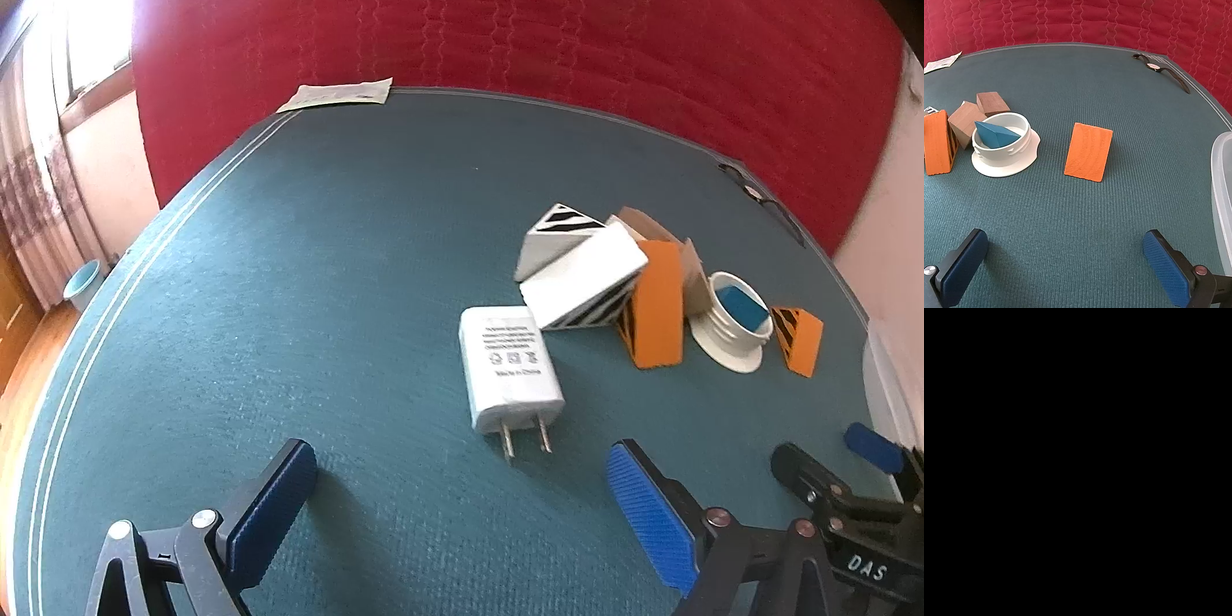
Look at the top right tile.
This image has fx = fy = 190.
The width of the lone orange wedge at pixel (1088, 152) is 3.0 cm.
